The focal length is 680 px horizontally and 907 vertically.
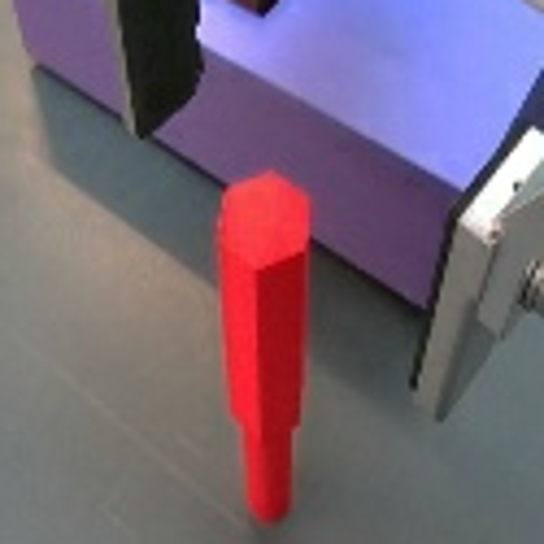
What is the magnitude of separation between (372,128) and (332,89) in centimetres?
2.0

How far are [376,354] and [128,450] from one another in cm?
9.6

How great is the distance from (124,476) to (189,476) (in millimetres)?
23

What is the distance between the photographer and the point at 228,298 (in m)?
0.160

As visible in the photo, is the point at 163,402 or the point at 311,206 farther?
the point at 311,206

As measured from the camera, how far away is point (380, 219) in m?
0.251

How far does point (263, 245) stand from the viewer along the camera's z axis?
149mm

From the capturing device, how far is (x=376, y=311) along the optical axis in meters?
0.268

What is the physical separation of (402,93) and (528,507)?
4.56 inches

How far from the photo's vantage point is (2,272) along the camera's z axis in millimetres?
279

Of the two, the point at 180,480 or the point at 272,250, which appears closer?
the point at 272,250

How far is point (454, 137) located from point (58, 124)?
18.7 cm

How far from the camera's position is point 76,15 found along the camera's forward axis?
0.996 ft

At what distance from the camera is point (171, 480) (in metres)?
0.230

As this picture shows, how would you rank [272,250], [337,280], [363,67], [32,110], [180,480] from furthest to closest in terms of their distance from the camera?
[32,110]
[337,280]
[363,67]
[180,480]
[272,250]

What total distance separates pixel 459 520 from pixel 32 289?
6.98 inches

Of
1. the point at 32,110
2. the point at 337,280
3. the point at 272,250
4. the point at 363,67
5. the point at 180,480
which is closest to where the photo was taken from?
the point at 272,250

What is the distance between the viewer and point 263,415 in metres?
0.179

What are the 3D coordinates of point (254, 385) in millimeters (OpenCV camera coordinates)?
(-4, 22, 171)

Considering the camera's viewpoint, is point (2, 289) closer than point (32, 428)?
No

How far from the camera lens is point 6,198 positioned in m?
0.300

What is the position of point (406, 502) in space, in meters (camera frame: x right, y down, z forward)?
(0.046, 0.059, 0.226)

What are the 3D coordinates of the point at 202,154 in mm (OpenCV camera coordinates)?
(-30, -38, 298)
